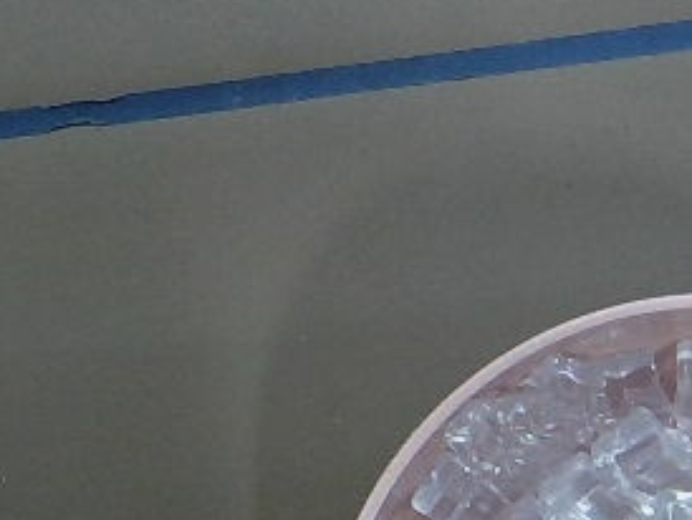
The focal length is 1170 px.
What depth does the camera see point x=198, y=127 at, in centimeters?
39.8 centimeters.
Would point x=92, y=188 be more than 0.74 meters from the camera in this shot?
No.
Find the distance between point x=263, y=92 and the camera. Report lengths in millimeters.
400 millimeters.
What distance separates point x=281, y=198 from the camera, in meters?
0.399 meters.
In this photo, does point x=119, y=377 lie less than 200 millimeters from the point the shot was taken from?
No.
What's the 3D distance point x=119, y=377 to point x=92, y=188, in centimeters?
6.6 centimeters.
